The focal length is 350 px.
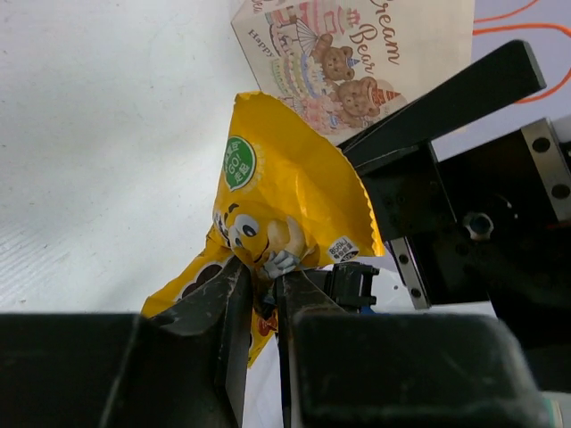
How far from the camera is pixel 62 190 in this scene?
0.817 feet

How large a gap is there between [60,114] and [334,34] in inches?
12.33

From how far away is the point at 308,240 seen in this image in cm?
10.5

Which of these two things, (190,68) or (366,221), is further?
(190,68)

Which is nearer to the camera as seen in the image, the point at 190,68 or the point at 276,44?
the point at 190,68

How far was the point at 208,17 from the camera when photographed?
396 mm

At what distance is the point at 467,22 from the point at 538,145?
11.61 inches

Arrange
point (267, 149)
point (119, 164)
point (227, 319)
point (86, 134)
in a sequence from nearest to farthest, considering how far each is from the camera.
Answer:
point (227, 319)
point (267, 149)
point (86, 134)
point (119, 164)

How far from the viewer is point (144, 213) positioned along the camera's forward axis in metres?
0.32

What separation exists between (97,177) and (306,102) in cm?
32.2

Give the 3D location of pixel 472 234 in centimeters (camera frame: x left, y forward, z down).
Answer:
(-9.4, 16.8, 0.8)

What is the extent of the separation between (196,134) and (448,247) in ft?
0.95

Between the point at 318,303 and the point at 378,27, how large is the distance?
0.40m

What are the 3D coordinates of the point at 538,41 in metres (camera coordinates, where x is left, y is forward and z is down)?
(-0.414, 0.552, -0.280)

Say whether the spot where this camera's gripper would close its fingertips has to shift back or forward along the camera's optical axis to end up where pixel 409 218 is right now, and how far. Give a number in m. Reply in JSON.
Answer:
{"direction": "forward", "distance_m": 0.032}

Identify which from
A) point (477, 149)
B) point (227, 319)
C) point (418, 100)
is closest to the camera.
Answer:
point (227, 319)

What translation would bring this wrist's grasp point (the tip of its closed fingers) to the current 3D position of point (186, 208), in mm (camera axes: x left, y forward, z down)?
(93, 221, -26)

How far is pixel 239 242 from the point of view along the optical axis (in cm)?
11.4

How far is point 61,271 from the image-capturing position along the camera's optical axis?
0.817 ft

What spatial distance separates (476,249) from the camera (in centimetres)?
16.4

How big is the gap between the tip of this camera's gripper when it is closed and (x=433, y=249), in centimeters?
9.7

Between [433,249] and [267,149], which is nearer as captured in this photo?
[267,149]

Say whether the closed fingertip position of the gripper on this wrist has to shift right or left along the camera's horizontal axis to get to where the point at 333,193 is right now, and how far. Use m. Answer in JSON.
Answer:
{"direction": "right", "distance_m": 0.022}

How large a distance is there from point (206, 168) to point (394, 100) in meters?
0.25

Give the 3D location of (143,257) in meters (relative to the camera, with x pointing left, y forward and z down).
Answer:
(0.124, 0.319, 0.036)

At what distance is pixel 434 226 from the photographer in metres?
0.17

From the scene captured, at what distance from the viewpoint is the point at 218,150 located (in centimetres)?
42.0
